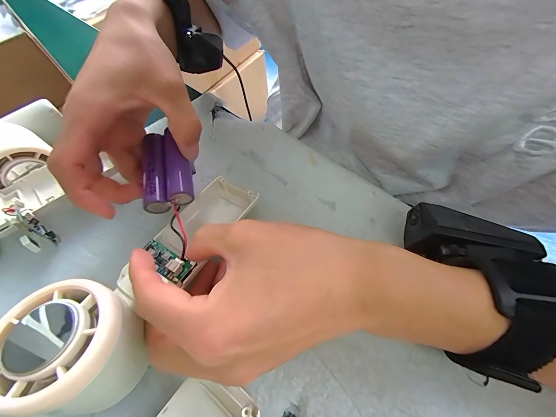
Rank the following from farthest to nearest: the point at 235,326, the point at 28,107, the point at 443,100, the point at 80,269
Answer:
1. the point at 28,107
2. the point at 80,269
3. the point at 443,100
4. the point at 235,326

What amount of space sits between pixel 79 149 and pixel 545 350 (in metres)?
0.246

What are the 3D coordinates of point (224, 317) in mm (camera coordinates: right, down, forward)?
(-22, 45, 102)

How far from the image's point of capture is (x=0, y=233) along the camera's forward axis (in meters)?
0.179

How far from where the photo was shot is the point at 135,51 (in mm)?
163

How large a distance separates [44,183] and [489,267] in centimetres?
31.1

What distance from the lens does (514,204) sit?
188mm

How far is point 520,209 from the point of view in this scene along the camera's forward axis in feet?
0.598

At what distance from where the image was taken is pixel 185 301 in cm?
11.3

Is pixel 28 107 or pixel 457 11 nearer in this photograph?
pixel 457 11

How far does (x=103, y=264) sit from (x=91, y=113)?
109 millimetres

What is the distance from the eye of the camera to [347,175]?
0.700 feet

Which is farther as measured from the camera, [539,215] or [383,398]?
[539,215]

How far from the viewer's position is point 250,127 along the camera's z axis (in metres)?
0.249

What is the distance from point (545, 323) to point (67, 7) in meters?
0.956

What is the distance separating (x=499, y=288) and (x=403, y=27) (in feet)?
0.473

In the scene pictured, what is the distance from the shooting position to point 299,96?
301 mm

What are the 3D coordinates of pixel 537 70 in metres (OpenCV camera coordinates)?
(0.126, -0.067, 0.122)

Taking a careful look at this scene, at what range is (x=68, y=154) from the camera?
0.140 m

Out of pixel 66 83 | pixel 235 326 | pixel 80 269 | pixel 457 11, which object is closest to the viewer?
pixel 235 326

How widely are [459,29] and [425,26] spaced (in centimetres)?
1.6

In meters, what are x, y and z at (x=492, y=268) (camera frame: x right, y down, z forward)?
(0.098, 0.027, 0.115)

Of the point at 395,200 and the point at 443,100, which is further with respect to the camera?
the point at 395,200
